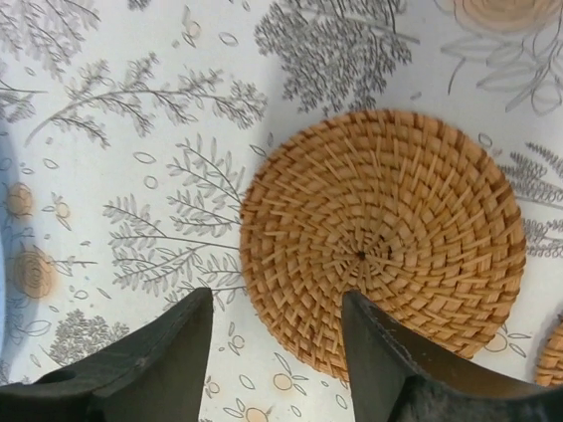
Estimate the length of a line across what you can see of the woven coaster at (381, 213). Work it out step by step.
Actual size ~ 10.6 cm
Edges: (242, 266), (519, 215)
Size in the image = sqrt((519 - 242)**2 + (266 - 215)**2) = 282 px
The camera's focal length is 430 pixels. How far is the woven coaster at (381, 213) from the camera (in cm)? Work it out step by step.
Distance = focal length * actual size / size in the image = 430 * 10.6 / 282 = 16.2 cm
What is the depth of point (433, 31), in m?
0.147
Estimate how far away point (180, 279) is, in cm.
19.9
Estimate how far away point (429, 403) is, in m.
0.063
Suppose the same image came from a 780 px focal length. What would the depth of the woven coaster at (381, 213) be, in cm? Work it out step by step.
Distance = focal length * actual size / size in the image = 780 * 10.6 / 282 = 29.3 cm
